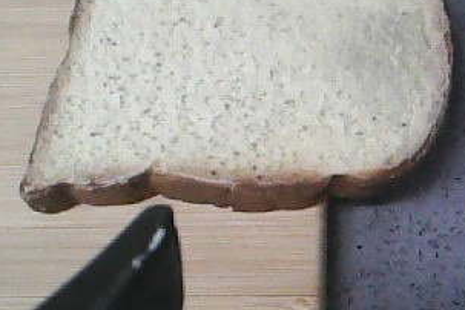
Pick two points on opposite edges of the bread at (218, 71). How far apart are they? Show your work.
Physical size ≈ 13.7 cm
Edge pixels: (57, 71), (450, 71)
Size in pixels = 450 − 57 = 393 px
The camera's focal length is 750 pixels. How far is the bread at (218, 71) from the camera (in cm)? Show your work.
Depth = focal length × physical size / size in pixels = 750 × 13.7 / 393 = 26.1 cm
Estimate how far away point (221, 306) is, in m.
0.237
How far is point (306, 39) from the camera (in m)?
0.269
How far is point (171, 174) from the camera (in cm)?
24.4
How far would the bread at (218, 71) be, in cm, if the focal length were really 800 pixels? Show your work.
Depth = focal length × physical size / size in pixels = 800 × 13.7 / 393 = 27.9 cm
